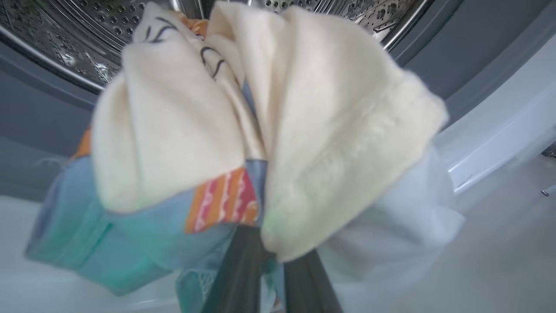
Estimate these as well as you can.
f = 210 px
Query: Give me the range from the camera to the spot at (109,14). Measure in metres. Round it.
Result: The spot at (109,14) sits about 0.33 m away.
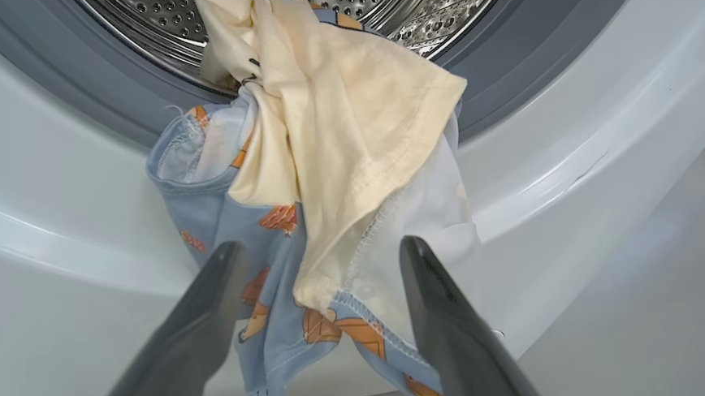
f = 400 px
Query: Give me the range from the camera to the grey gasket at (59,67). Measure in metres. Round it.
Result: The grey gasket at (59,67) sits about 0.14 m away.
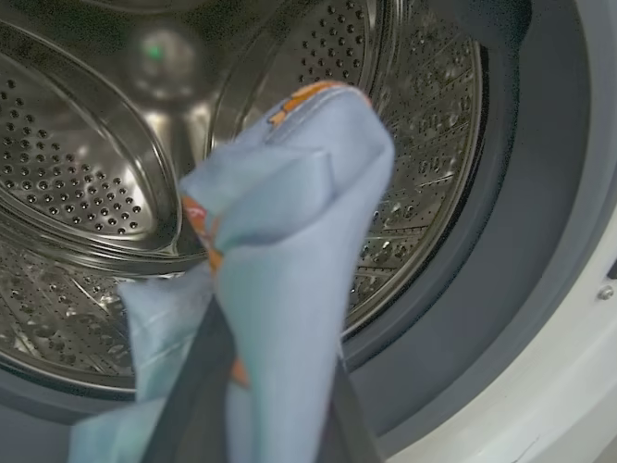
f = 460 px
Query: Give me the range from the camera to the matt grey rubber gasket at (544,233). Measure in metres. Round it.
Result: The matt grey rubber gasket at (544,233) sits about 0.22 m away.
